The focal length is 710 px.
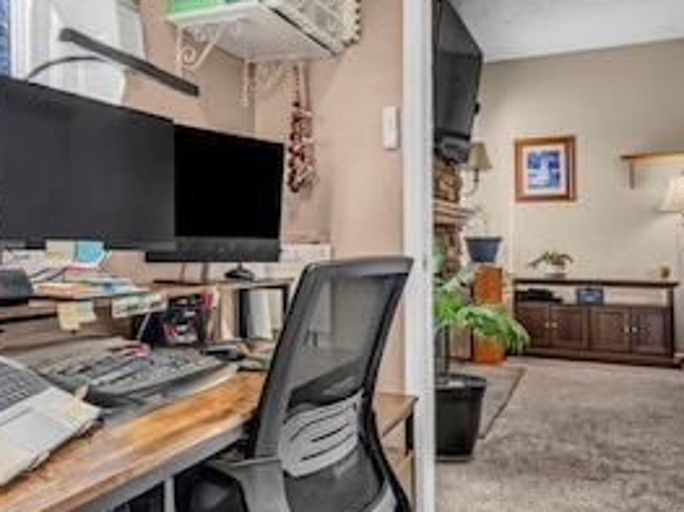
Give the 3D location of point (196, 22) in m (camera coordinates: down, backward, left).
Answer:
(-0.70, -2.07, 0.44)

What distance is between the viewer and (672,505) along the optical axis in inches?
114

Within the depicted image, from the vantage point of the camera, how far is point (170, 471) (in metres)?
0.90

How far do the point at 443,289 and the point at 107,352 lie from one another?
93.6 inches

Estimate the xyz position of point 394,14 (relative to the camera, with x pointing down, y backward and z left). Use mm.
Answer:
(-803, -2466, -143)

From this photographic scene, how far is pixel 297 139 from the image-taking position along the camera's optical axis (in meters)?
2.50

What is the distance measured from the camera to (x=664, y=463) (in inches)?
134

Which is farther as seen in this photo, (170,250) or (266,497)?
(170,250)

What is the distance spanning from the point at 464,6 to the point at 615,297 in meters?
2.79

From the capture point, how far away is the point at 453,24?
4387 mm

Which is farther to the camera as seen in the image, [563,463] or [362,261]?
[563,463]

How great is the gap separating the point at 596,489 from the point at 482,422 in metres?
1.04

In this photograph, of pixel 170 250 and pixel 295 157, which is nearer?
pixel 170 250

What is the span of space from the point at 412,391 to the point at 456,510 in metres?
0.59

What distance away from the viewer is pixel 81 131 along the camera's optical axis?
1411mm

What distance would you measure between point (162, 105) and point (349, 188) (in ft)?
2.42

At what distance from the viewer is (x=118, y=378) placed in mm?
1132

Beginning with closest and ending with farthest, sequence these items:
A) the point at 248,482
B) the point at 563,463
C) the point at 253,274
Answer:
1. the point at 248,482
2. the point at 253,274
3. the point at 563,463

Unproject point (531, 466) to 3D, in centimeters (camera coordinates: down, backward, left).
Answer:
(91, -329, -76)

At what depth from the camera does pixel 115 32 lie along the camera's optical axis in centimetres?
169

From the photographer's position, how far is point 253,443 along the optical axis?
1.10 m

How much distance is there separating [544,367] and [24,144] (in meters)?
5.30

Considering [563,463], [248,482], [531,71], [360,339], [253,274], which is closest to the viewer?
[248,482]
